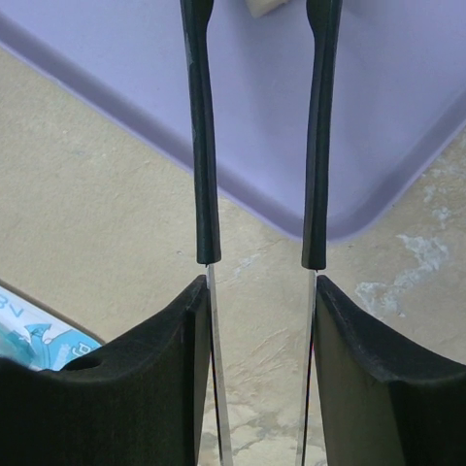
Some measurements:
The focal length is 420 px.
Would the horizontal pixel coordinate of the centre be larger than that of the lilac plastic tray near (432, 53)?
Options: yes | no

no

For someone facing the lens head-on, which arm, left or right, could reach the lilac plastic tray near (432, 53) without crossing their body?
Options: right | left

left

